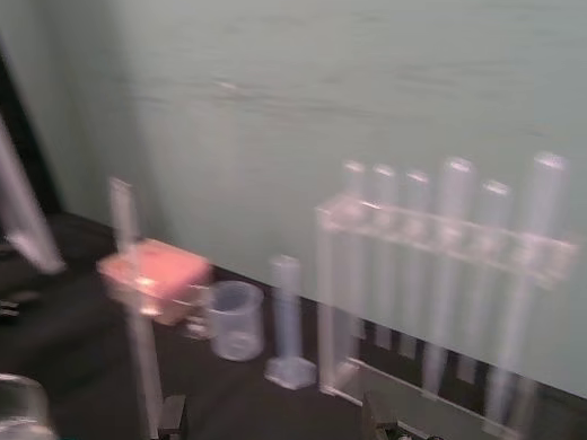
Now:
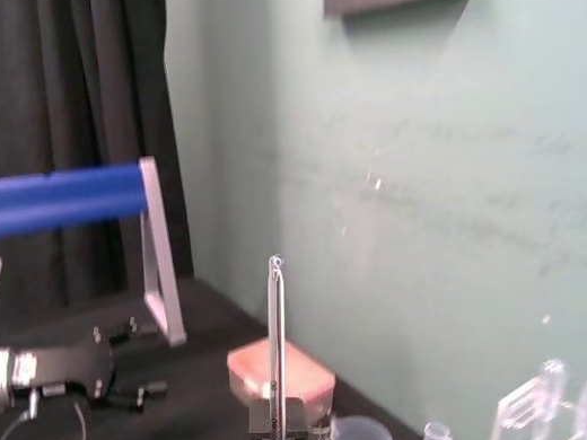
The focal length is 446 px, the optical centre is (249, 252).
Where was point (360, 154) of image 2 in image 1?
[205, 57]
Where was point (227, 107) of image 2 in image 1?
[64, 32]
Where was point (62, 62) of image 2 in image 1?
out of view
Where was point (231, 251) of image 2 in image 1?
[104, 188]
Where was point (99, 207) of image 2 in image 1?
out of view
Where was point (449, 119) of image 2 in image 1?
[277, 4]
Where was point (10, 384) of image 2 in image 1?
out of view
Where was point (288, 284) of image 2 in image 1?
[166, 208]
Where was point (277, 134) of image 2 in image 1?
[122, 52]
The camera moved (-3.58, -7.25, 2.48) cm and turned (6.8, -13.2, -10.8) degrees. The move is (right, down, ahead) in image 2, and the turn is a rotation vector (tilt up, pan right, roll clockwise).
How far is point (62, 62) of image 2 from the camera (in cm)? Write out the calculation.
In image 1: out of view, so can't triangulate
Estimated depth ≈ 101.2 cm
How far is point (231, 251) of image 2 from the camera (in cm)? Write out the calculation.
In image 1: (104, 188)
Lens distortion: small
Without the rotation = (104, 188) rotated by (-6.8, 13.2, 10.8) degrees = (221, 228)
Disparity in y = 228 - 251 = -23 px
Pixels from centre = 228 - 252 = -24 px
Depth = (focal length * move down - pixels from centre * move ahead) / disparity = (446 * (-7.25) - (-24) * 2.48) / (-23) = (-3233.5 - (-59.52)) / (-23) = -3173.98 / (-23) = 138.0 cm
